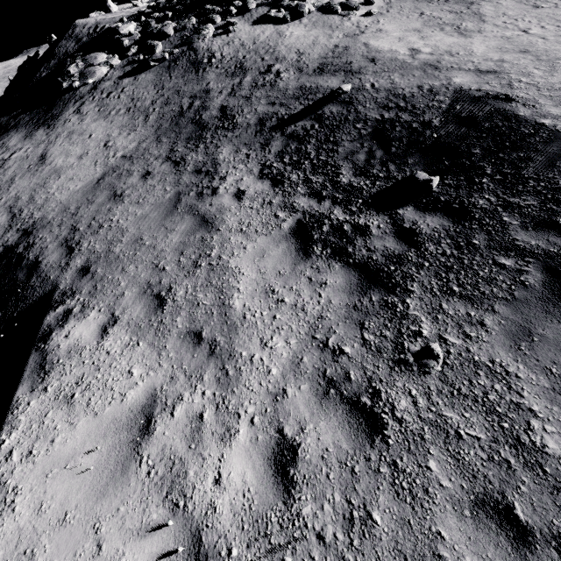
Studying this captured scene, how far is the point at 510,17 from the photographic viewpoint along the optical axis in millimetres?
11688

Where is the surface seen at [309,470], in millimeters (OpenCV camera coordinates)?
(314, 2031, 3002)

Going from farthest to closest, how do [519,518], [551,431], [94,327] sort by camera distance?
[94,327] > [551,431] > [519,518]

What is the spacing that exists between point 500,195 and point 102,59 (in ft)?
70.0

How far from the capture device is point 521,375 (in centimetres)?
309

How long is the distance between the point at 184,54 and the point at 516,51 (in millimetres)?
14258

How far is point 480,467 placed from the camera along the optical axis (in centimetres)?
266

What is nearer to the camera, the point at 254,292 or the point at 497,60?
the point at 254,292

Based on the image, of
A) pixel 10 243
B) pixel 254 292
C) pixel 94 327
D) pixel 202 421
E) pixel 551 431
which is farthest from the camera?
pixel 10 243

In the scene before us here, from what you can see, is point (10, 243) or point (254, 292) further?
point (10, 243)

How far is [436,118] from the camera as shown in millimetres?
7316

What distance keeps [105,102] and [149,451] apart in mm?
16175

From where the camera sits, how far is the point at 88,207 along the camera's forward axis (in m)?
8.76

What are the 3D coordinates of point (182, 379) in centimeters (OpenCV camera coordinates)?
(-145, 146, 415)

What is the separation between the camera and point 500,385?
10.1 feet

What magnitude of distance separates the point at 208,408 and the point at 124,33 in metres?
22.5

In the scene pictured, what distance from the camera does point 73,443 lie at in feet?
12.0

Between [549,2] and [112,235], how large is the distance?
20.0 metres

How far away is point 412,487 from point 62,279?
8.01 metres

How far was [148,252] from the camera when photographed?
653 centimetres

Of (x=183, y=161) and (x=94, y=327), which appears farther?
(x=183, y=161)

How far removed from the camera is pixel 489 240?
4492 mm

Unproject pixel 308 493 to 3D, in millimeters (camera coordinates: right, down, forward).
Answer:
(282, 2177, 2861)
